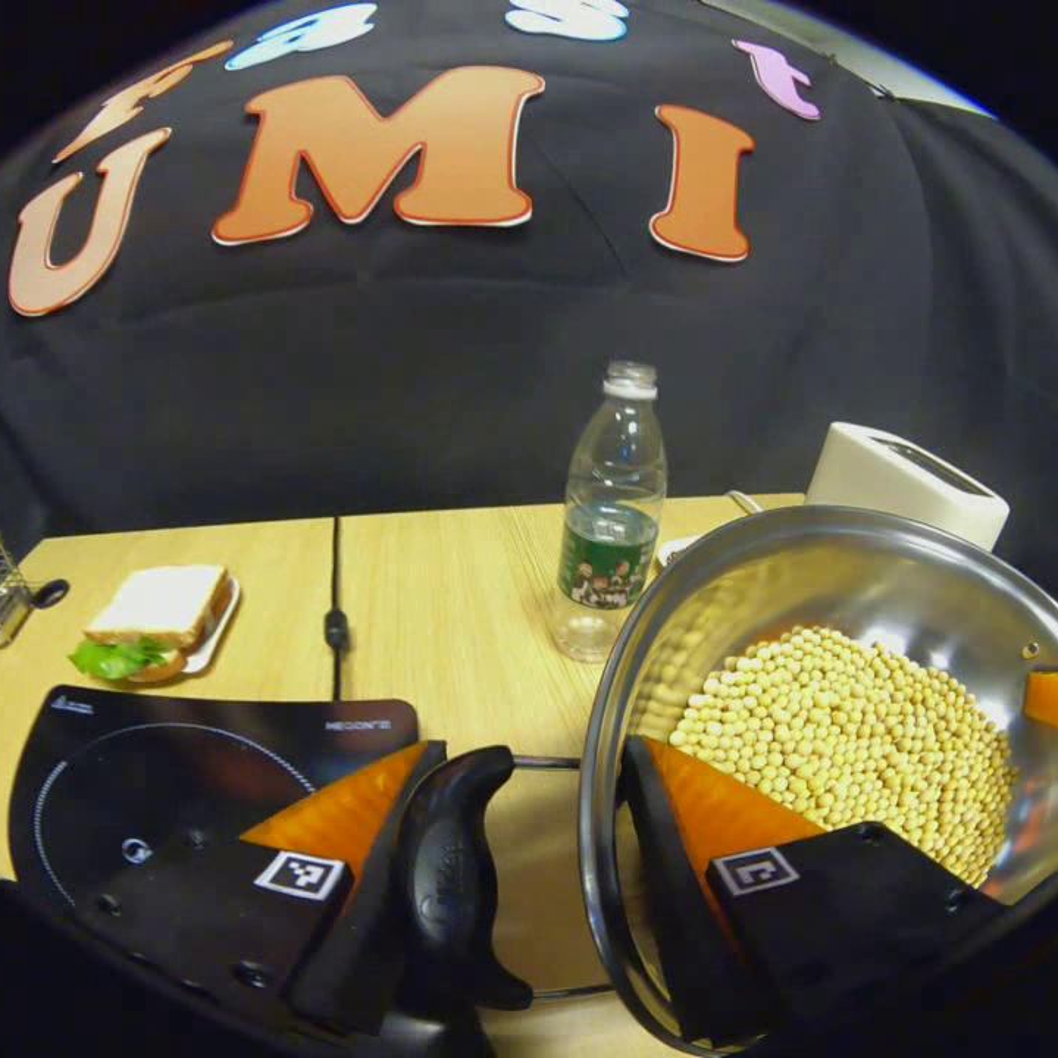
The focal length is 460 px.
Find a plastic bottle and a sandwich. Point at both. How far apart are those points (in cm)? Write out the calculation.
Plastic bottle: pixel (616, 472), depth ≈ 26.9 cm
Sandwich: pixel (146, 629), depth ≈ 25.5 cm
Difference across the image ≈ 35.6 cm
Depth difference = 26.9 - 25.5 = 1.4 cm
Distance = √(difference across the image² + depth difference²) = √(35.6² + 1.4²) = 35.6 cm
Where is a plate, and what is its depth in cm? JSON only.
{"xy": [204, 648], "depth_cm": 28.9}
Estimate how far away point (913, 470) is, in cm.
29.4
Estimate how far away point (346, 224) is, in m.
0.345
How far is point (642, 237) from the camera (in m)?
0.398
